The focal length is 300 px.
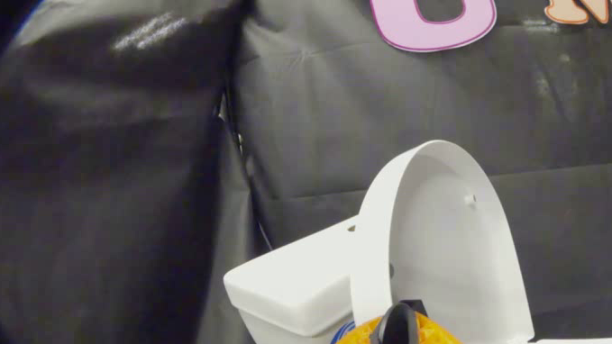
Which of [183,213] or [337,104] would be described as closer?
[183,213]

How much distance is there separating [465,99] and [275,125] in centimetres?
42.7

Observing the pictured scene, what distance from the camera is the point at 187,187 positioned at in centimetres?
51.9

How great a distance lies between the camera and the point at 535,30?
0.41 meters

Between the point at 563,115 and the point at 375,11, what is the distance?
0.49 meters

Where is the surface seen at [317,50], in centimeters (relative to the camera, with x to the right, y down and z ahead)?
(0.6, -32.7, 65.1)

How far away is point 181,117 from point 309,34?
0.37m

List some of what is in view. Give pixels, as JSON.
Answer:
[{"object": "tank", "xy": [290, 289]}]

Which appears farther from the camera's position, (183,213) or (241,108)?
(241,108)

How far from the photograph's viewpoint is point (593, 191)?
382 millimetres

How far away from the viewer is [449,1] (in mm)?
494

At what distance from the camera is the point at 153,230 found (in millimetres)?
428

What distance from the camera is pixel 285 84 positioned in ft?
2.24

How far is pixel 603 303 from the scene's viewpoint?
0.35 m

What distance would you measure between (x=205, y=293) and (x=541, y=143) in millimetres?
717

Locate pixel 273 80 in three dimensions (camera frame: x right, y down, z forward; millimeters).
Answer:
(-92, -253, 694)

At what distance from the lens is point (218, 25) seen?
601 millimetres
